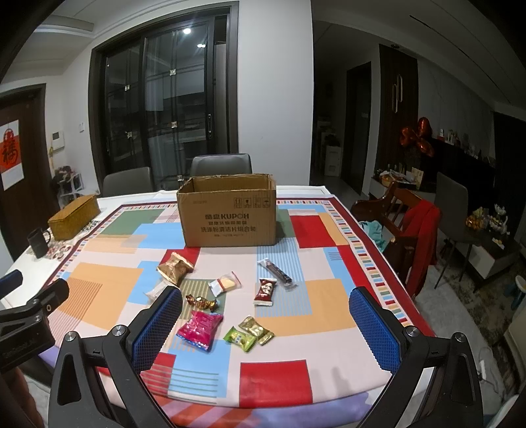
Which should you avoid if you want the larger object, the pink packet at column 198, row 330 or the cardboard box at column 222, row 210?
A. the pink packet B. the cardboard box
A.
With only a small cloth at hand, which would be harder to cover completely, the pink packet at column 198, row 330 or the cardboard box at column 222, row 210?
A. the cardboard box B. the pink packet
A.
